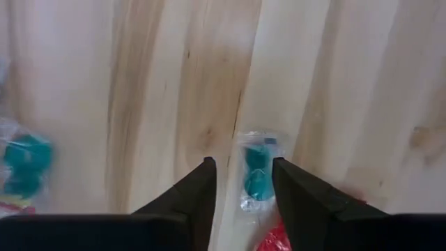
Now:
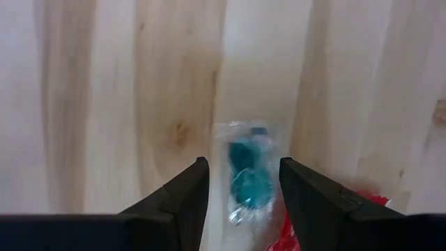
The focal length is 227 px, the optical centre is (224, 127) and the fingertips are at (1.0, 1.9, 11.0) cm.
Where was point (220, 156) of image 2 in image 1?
[238, 158]
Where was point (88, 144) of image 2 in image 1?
[138, 142]
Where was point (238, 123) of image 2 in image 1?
[255, 133]
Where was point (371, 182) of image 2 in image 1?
[356, 187]
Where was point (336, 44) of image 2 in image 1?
[338, 67]
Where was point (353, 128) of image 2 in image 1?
[345, 143]
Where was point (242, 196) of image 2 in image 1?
[253, 190]
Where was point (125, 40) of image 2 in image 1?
[178, 51]
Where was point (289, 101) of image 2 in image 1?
[296, 118]
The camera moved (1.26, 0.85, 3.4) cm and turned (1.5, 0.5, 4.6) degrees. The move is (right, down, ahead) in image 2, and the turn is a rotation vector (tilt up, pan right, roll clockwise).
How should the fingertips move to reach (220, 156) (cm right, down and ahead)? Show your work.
Same point in image 1: (238, 158)
Lens distortion: small
Without the rotation = (238, 158) rotated by (-1.5, -0.5, -4.6) degrees = (239, 163)
Parallax in x = 239 - 220 = 19 px
Pixels from centre = 239 - 224 = 15 px
Depth = (focal length * move right - pixels from centre * move ahead) / parallax = (227 * 1.26 - 15 * 3.4) / 19 = (286.02 - 51) / 19 = 235.02 / 19 = 12.4 cm
Right of the camera = (x - centre x) * depth / focal length = (220 - 224) * 12.4 / 227 = -0.2 cm
Down from the camera = (y - centre y) * depth / focal length = (156 - 127) * 12.4 / 227 = 1.6 cm
Offset = (right, down, depth) - fingertips = (-0.2, 1.6, 12.4) - (1.0, 1.9, 11.0) = (-1.2, -0.3, 1.4) cm
If I closed now, would that point be between the fingertips? maybe
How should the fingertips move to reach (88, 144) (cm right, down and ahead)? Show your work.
Same point in image 1: (138, 142)
Lens distortion: small
Without the rotation = (138, 142) rotated by (-1.5, -0.5, -4.6) degrees = (137, 155)
Parallax in x = 137 - 88 = 49 px
Pixels from centre = 137 - 224 = -87 px
Depth = (focal length * move right - pixels from centre * move ahead) / parallax = (227 * 1.26 - (-87) * 3.4) / 49 = (286.02 - (-295.8)) / 49 = 581.82 / 49 = 11.9 cm
Right of the camera ~ -7.3 cm
Down from the camera ~ 0.9 cm
Offset = (right, down, depth) - fingertips = (-7.3, 0.9, 11.9) - (1.0, 1.9, 11.0) = (-8.3, -1.0, 0.9) cm
If I closed now, would that point be between the fingertips? no
